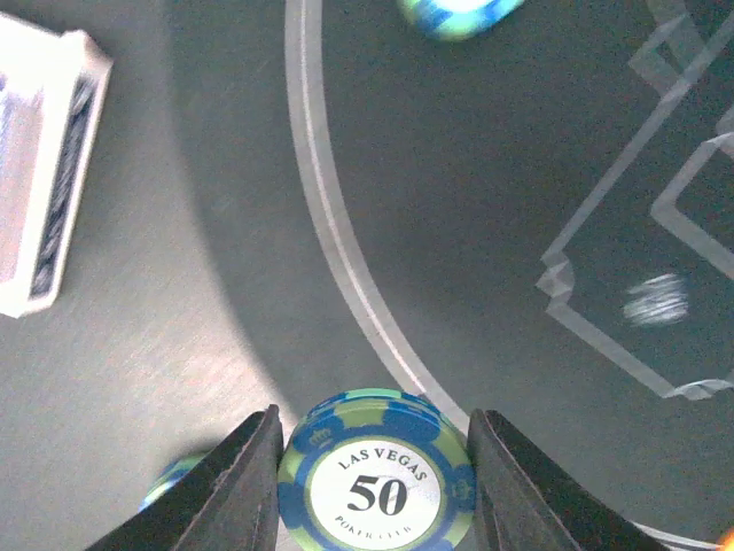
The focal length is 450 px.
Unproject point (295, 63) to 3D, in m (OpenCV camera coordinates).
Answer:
(-0.023, -0.074, 0.156)

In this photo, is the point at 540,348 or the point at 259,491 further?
the point at 540,348

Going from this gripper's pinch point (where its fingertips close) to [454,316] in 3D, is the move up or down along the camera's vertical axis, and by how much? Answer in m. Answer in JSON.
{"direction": "up", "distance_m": 0.019}

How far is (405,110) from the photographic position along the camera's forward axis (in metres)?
0.157

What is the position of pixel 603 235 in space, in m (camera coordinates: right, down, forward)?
(0.088, -0.015, 0.162)

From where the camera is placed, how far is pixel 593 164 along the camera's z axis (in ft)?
0.520

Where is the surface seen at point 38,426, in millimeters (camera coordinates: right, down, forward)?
(-131, 61, 180)

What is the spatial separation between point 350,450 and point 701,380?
156 mm

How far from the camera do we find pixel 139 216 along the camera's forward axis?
0.166 metres

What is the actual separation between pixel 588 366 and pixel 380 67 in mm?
134

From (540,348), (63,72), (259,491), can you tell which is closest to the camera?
(259,491)

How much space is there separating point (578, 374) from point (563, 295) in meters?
0.032

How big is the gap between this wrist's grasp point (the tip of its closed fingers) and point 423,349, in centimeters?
7.7

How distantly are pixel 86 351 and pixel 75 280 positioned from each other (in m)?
0.028

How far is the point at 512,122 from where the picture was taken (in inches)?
6.19

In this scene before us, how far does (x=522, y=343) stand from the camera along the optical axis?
0.169 m

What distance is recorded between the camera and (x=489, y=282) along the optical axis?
0.166m

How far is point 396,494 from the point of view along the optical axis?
0.088m

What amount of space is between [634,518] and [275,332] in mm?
162

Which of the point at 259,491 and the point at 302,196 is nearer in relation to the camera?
the point at 259,491

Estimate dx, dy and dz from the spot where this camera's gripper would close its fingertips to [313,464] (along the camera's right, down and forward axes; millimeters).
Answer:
(-12, 3, -8)

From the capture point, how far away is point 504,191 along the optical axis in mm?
161

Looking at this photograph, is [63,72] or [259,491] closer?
[259,491]

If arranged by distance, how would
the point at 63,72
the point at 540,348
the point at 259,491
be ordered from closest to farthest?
the point at 259,491, the point at 63,72, the point at 540,348

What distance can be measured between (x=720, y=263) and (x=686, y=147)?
0.146 ft

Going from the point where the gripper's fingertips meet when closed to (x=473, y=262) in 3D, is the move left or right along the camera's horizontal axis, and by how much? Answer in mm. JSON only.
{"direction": "right", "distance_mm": 38}

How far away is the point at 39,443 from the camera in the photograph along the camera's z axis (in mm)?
181
